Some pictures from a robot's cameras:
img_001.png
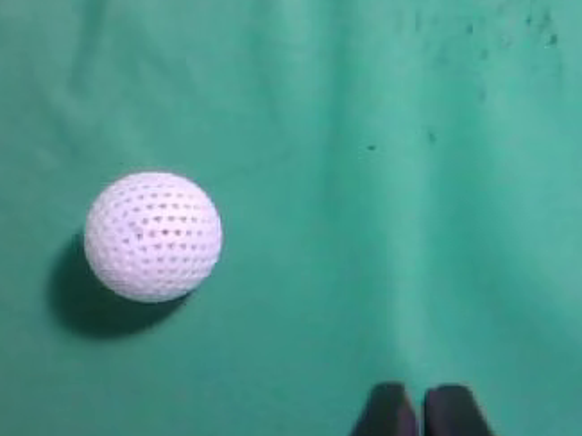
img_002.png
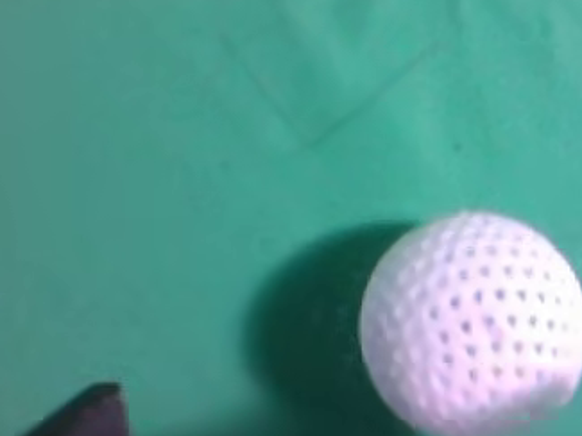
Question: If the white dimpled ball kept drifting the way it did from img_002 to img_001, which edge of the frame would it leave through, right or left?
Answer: left

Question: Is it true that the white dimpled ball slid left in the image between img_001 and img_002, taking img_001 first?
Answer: no

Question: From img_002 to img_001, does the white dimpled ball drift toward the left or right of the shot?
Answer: left

